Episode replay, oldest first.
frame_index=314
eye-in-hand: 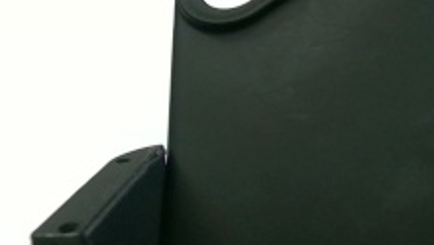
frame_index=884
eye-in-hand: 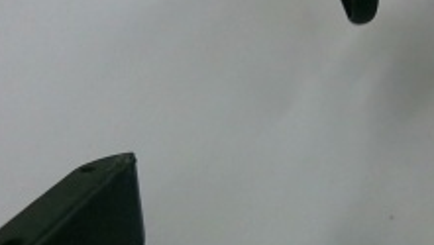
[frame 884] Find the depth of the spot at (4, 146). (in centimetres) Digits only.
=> 25.9
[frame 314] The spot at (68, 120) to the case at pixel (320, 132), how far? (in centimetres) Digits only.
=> 19.7
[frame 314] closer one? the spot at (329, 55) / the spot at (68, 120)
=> spot at (329, 55)
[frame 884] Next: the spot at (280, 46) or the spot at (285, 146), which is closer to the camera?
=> spot at (285, 146)
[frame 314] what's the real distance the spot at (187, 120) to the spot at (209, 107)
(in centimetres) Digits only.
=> 0.5
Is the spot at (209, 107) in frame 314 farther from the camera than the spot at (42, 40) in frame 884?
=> no
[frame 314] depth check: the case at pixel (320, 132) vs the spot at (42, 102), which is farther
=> spot at (42, 102)
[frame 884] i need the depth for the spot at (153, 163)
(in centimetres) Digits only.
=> 22.9
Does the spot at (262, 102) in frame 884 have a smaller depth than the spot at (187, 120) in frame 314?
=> no
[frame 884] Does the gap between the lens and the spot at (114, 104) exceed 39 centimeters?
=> no
